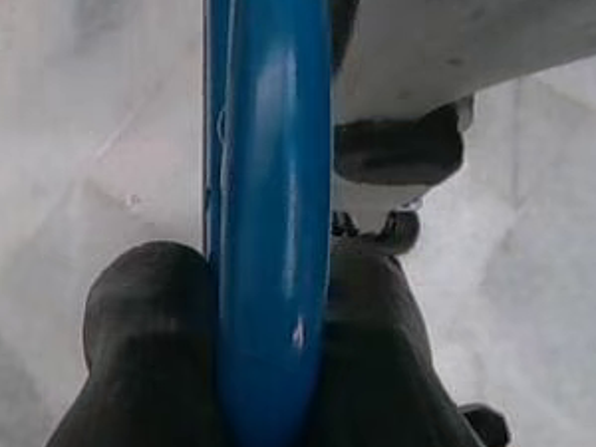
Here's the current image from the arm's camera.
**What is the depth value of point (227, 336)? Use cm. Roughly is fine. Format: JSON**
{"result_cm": 7}

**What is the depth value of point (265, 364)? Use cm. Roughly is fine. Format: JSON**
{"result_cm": 7}

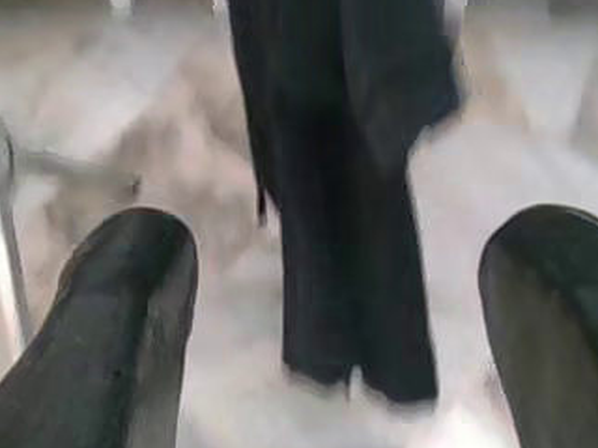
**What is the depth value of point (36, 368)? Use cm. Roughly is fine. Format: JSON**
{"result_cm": 7}

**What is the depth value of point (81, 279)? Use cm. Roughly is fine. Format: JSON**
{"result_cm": 8}

